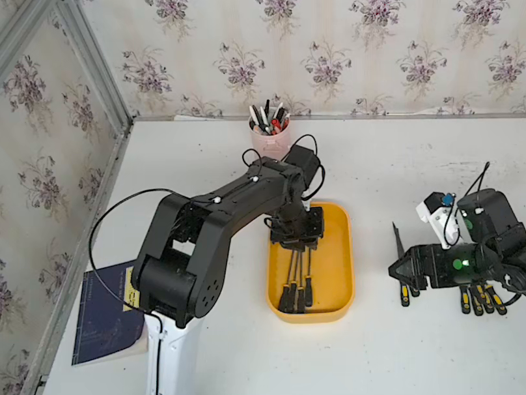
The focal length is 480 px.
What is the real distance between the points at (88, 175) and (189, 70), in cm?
34.0
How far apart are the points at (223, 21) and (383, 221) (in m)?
0.564
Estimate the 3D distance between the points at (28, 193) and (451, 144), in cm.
92.5
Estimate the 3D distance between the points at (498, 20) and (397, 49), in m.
0.233
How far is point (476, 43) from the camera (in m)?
1.121
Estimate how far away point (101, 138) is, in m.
1.168
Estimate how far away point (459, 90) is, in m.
1.218
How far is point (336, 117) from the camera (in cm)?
125.3
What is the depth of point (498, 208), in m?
0.634
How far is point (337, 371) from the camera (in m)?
0.840
